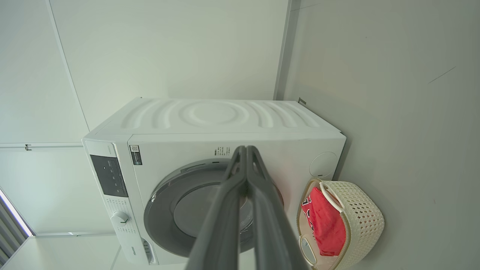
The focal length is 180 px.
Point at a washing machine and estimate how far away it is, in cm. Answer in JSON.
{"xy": [160, 147], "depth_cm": 53.9}
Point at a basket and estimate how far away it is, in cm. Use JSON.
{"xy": [360, 214], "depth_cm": 45.1}
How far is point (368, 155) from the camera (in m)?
0.528
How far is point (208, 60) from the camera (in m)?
0.991
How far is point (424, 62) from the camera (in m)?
0.367
